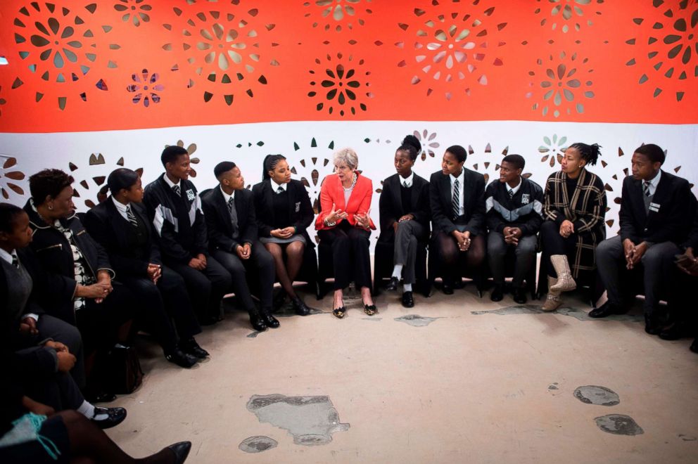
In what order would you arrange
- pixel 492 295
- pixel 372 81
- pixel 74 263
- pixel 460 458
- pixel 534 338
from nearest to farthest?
1. pixel 460 458
2. pixel 74 263
3. pixel 534 338
4. pixel 492 295
5. pixel 372 81

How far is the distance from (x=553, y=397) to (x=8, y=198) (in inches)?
177

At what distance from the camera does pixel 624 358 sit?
309cm

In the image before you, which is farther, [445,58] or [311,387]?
[445,58]

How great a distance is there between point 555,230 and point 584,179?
470 mm

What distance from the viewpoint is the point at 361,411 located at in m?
2.55

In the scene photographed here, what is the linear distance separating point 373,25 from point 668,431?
4.06 meters

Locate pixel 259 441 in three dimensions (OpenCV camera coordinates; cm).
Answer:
(-41, 98, 231)

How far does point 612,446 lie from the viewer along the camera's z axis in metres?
2.21

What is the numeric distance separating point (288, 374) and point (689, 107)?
4740mm

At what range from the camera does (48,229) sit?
8.68 feet

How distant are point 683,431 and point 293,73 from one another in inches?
160

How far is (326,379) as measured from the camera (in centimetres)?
289

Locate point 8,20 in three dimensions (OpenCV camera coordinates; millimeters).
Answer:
(-2748, -1714, 4004)

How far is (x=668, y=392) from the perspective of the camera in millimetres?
2674

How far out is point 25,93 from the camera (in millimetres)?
4133

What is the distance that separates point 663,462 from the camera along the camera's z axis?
2102mm

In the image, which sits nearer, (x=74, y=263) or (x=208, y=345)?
(x=74, y=263)

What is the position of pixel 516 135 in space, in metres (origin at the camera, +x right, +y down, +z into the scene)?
(1.70, -0.98, 5.04)

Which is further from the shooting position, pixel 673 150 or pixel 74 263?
pixel 673 150

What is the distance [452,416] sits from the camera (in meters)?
2.49

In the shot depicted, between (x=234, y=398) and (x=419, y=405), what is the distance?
0.99 metres

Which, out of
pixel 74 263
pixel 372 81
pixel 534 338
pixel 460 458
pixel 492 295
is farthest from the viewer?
pixel 372 81
